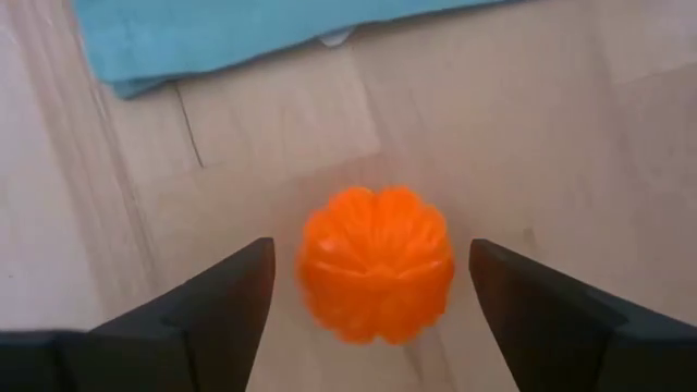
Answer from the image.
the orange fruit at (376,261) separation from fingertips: 0.009 metres
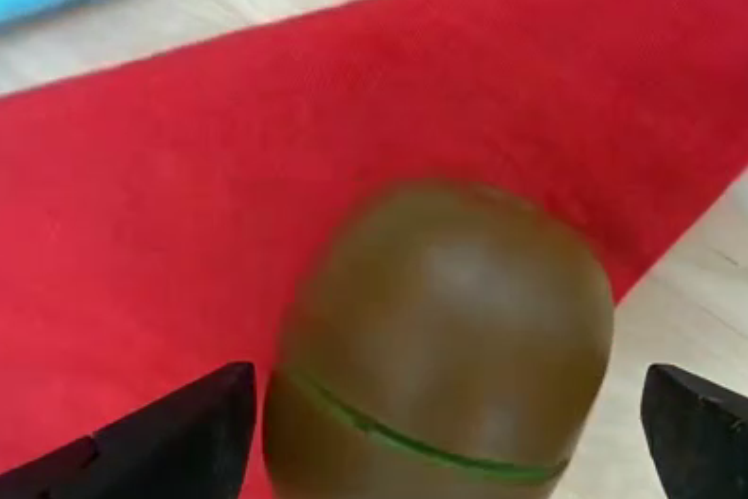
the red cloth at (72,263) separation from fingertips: 0.082 metres
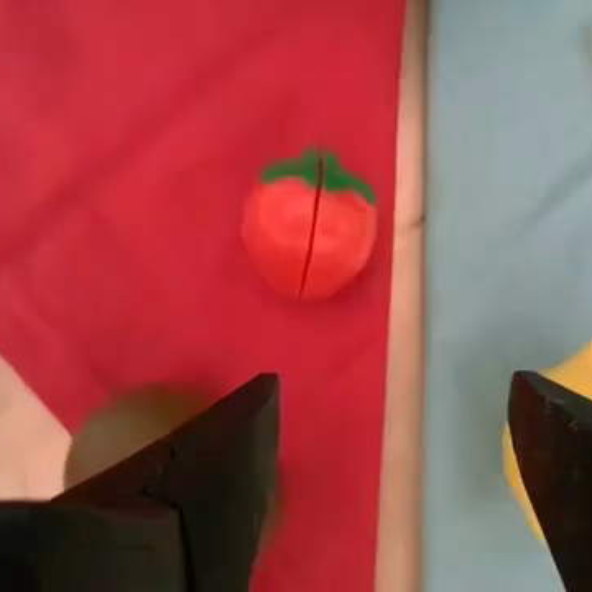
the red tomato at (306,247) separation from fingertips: 0.064 metres
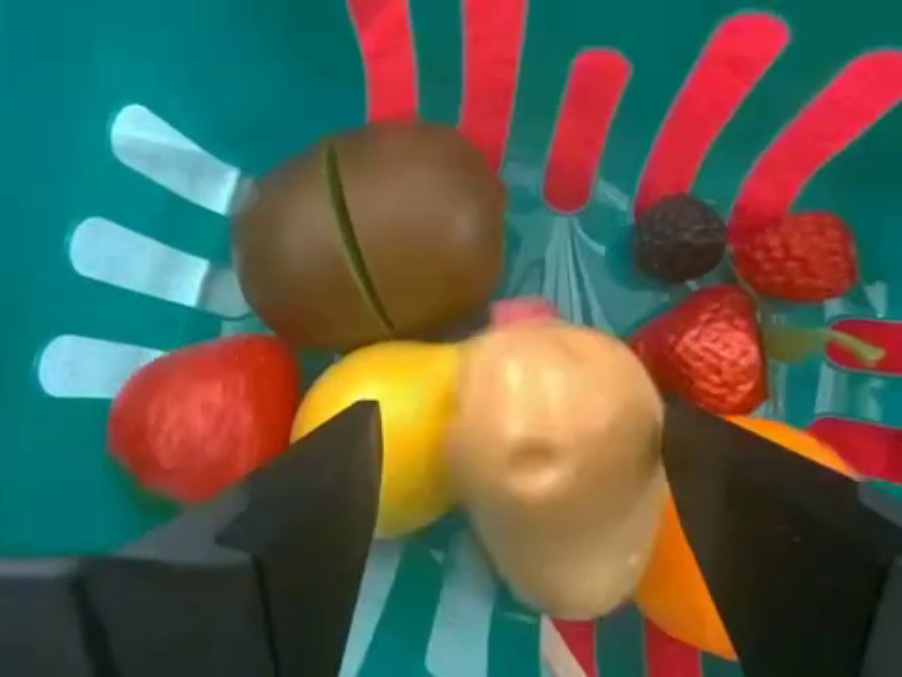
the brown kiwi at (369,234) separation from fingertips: 0.052 metres
